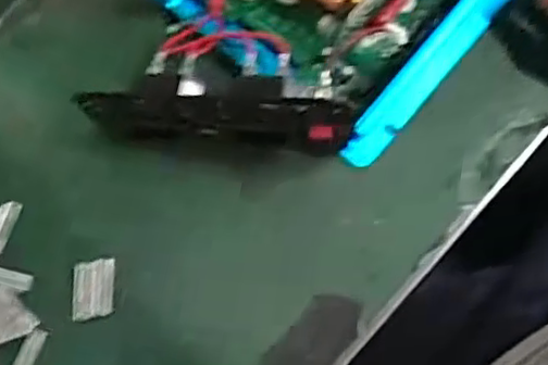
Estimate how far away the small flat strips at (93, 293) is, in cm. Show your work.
Edge pixels: (95, 259), (93, 319)
True size ≈ 3.4 cm
Size in the image = √((95 − 93)² + (319 − 259)²) = 60 px
Focal length ≈ 740 px
Depth = focal length × true size / size in the image = 740 × 3.4 / 60 = 41.9 cm
